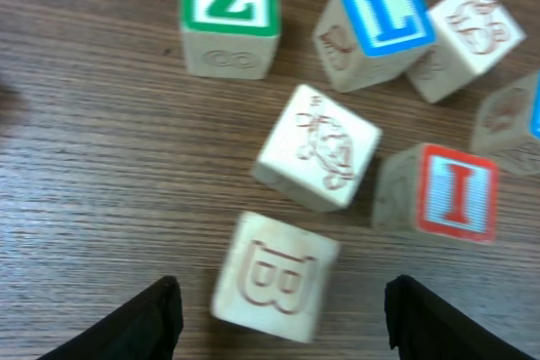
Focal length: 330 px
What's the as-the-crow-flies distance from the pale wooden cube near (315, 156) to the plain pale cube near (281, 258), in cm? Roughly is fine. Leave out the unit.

3

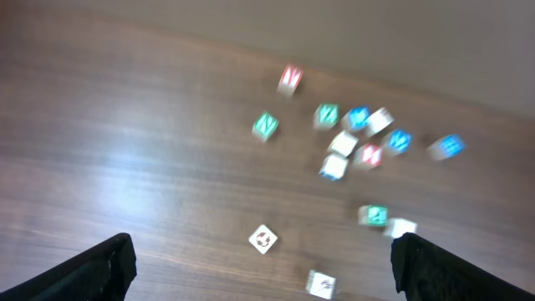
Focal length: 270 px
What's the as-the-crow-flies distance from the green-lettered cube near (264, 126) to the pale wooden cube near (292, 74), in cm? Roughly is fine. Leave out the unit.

11

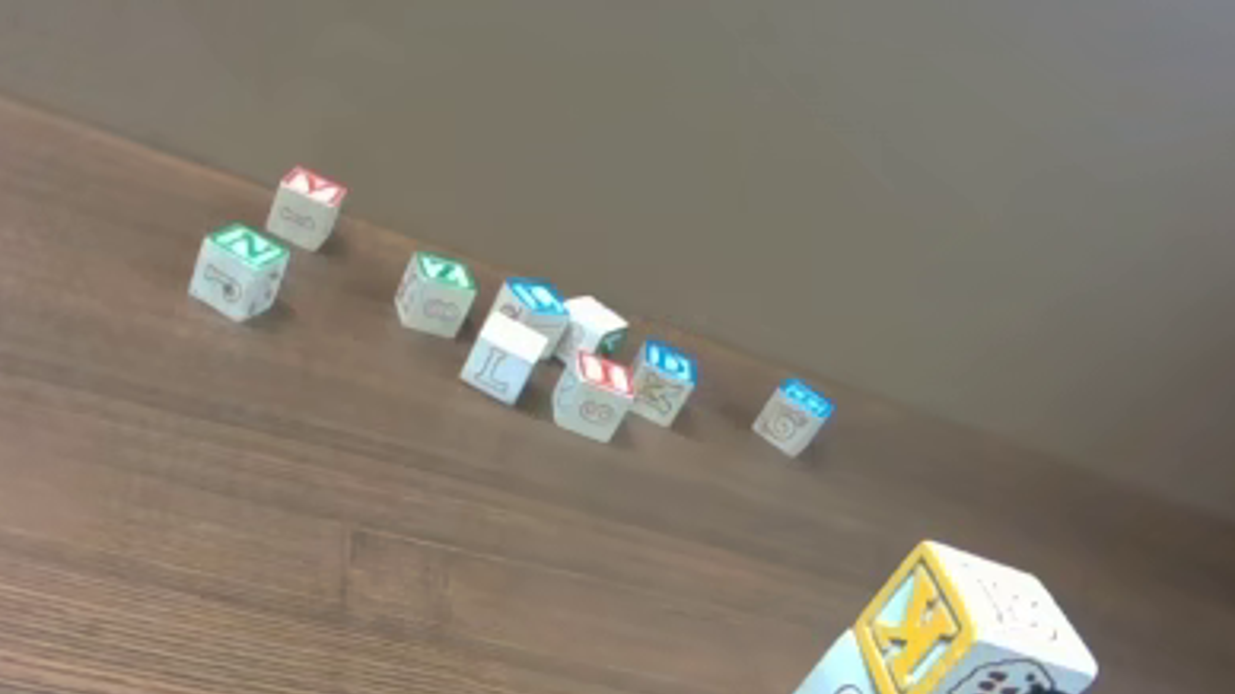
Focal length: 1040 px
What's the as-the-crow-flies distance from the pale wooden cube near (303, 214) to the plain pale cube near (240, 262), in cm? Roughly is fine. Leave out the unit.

9

